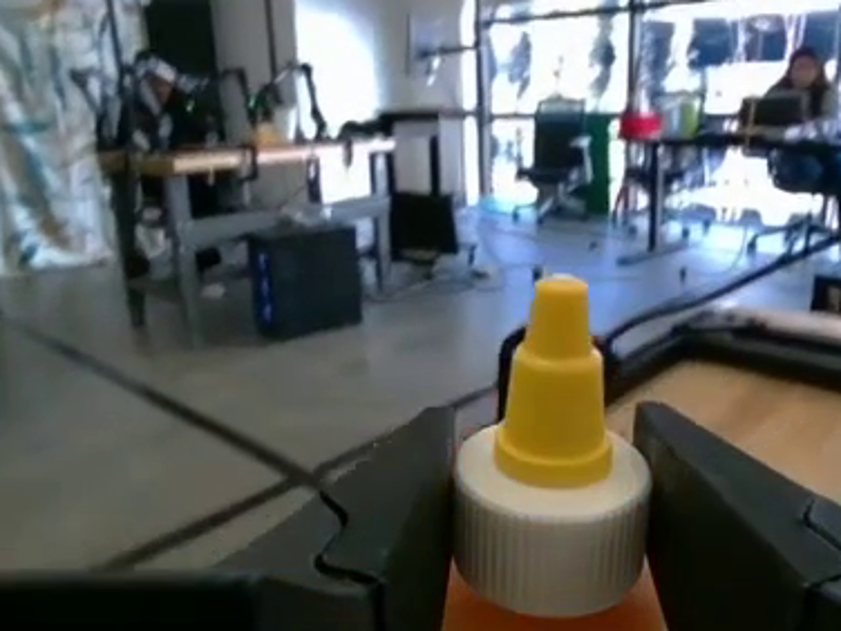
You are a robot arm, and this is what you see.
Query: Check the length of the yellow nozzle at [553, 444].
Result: Approx. 2.6 centimeters.
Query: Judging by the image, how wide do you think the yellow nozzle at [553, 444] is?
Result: Approx. 1.1 centimeters.
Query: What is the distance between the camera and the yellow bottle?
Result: Approx. 8.8 centimeters.
